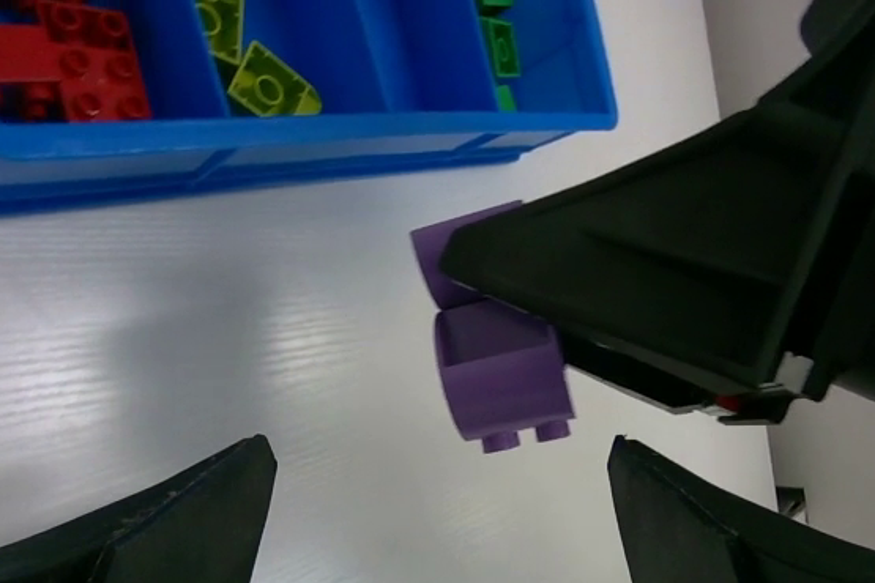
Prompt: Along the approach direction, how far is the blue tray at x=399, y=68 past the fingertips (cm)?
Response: 29.9

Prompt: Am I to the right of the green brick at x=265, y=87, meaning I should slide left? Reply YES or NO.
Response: YES

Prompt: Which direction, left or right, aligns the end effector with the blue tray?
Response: left

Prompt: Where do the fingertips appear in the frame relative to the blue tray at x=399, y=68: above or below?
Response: below

